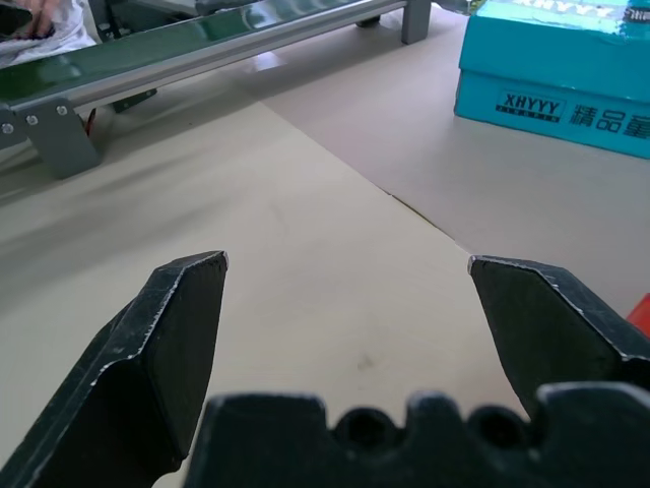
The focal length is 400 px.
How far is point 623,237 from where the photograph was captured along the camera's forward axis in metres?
0.263

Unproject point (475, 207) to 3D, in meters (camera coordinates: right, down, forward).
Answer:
(0.114, -0.026, 0.293)

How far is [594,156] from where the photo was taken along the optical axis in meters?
0.331

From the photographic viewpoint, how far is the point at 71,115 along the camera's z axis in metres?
0.325

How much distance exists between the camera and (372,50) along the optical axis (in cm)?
51.6

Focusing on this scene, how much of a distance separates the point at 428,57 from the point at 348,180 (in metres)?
0.268

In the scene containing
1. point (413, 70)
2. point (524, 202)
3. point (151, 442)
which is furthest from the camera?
point (413, 70)

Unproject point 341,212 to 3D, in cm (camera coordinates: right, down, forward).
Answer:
(1.6, -2.3, 29.6)

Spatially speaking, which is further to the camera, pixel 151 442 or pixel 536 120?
pixel 536 120

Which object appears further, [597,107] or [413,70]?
[413,70]

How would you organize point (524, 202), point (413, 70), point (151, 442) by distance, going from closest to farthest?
1. point (151, 442)
2. point (524, 202)
3. point (413, 70)

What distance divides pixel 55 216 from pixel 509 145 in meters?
0.378

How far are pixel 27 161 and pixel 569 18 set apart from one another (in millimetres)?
477

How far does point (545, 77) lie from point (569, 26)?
3.7 cm

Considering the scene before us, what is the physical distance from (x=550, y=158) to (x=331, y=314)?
0.241 m

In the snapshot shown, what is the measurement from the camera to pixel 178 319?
0.226ft

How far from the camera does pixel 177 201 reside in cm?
31.5

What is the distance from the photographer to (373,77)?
1.513 ft

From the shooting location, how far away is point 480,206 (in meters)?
0.294

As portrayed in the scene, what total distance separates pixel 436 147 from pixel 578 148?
0.119 meters

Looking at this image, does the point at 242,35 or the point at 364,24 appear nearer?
the point at 242,35

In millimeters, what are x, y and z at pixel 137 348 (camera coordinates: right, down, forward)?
(-27, 15, 58)

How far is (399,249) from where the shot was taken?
0.267 meters
